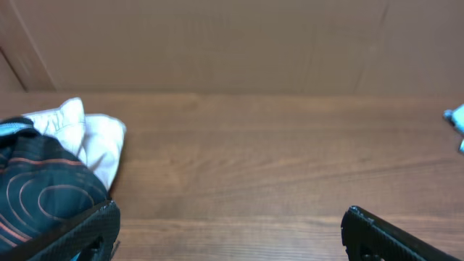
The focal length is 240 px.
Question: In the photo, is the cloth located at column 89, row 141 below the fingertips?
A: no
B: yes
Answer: A

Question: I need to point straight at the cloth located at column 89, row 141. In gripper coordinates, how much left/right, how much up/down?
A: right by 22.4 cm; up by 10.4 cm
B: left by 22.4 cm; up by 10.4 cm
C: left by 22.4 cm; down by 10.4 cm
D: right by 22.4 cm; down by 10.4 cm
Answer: C

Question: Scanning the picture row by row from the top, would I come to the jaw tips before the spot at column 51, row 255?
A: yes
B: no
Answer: A

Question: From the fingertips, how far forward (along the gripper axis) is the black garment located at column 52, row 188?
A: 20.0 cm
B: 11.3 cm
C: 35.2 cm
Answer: B

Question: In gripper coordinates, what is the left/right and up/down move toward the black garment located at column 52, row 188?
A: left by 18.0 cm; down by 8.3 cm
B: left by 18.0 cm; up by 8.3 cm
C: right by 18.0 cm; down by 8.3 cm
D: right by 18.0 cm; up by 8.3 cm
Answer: A

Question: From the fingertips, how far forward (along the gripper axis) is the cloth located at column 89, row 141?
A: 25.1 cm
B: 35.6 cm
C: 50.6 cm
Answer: A

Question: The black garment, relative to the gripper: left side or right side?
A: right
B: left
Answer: B

